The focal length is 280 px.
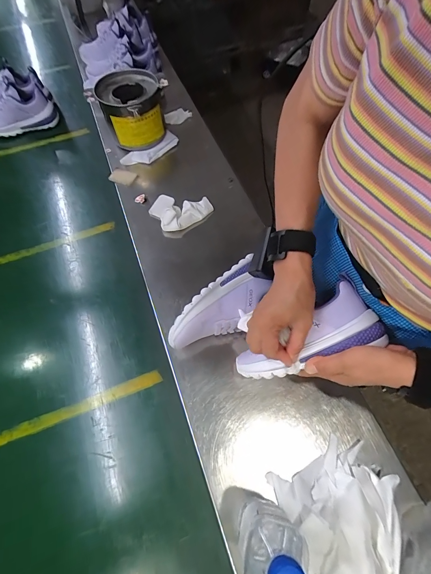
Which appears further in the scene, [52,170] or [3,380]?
[52,170]

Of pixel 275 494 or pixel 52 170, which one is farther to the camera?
pixel 52 170

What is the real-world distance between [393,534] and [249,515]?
17.8 cm

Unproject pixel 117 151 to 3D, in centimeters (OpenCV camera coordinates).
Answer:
(-23.8, -33.1, 68.0)

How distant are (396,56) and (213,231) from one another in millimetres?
454

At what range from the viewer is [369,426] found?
16.59 inches

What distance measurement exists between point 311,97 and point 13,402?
1.984 ft

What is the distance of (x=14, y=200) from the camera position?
0.672m

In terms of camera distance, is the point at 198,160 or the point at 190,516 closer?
the point at 190,516

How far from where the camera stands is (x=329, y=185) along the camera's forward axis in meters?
0.245

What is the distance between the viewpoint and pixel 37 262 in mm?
585

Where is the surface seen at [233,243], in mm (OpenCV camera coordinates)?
(40, -98, 629)

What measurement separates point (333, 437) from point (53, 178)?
0.795 metres

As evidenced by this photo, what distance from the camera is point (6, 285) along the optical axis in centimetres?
55.8

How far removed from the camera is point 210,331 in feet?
1.438

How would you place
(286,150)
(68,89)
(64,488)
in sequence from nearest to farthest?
1. (286,150)
2. (64,488)
3. (68,89)

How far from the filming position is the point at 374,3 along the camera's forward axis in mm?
193

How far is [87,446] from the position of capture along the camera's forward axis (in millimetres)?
434

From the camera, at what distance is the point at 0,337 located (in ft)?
1.657

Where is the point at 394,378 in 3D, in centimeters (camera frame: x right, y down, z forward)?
(17.8, 9.1, 27.8)

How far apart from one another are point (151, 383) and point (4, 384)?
25.0cm

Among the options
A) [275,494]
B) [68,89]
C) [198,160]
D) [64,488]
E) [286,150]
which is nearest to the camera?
[286,150]

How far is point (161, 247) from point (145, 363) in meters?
0.230
